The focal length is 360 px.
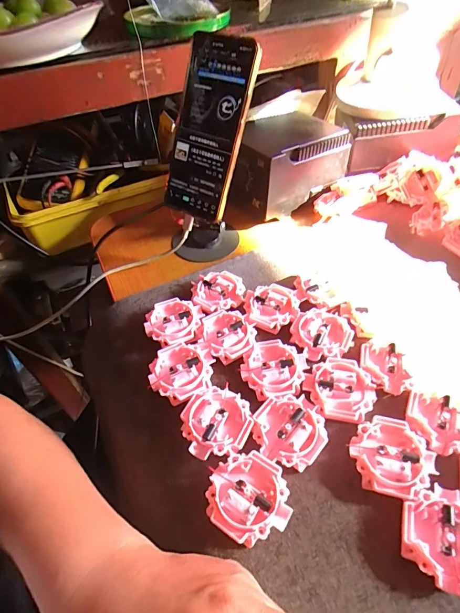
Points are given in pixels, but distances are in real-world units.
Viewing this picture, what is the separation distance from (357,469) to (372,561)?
52 mm

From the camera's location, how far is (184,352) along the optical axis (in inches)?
12.35

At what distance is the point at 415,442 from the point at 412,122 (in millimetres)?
417

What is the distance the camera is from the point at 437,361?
0.977 ft

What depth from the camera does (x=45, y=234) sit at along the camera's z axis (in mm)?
507

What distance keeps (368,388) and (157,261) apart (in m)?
0.27

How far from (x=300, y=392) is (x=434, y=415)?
10.0 centimetres

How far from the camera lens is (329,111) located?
1.876ft

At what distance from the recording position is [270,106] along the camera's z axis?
50.6 cm

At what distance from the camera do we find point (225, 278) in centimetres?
37.1

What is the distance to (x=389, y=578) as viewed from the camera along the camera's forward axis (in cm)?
21.5

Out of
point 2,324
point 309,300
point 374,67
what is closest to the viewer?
point 309,300

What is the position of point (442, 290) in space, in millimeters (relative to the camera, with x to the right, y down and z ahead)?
(220, -17, 368)

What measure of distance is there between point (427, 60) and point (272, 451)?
0.55m

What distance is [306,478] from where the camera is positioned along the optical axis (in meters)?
0.25

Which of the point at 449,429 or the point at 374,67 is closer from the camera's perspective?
the point at 449,429

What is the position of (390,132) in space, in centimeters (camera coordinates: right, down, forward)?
(21.5, -23.3, 47.8)

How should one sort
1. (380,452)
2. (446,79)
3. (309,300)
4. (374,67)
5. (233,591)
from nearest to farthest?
(233,591)
(380,452)
(309,300)
(374,67)
(446,79)

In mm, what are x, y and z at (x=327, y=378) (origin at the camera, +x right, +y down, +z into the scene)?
(79, 58, 289)

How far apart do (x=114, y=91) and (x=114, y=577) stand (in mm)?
457

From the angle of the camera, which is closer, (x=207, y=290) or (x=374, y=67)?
(x=207, y=290)

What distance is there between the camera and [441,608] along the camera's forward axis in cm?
20.6

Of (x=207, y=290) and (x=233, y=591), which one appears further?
(x=207, y=290)
